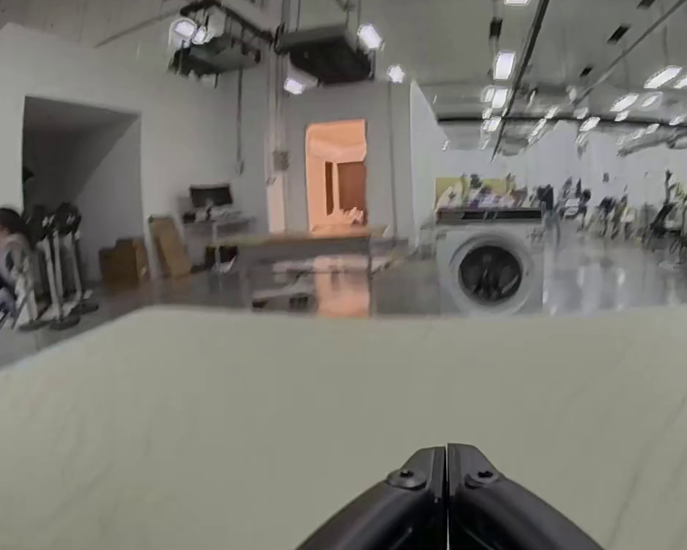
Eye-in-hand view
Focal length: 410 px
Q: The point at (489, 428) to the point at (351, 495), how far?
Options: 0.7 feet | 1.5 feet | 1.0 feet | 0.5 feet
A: 0.7 feet
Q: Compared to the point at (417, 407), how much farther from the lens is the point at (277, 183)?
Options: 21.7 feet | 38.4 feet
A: 21.7 feet
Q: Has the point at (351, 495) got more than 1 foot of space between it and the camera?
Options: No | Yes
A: Yes
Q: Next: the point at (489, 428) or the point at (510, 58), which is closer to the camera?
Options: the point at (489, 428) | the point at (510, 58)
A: the point at (489, 428)
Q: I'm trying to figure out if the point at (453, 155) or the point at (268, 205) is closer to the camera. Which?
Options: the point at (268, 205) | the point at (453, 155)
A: the point at (268, 205)
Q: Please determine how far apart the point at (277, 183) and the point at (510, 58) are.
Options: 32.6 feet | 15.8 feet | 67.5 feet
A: 15.8 feet
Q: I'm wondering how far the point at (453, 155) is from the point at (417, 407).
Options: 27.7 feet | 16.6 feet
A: 27.7 feet
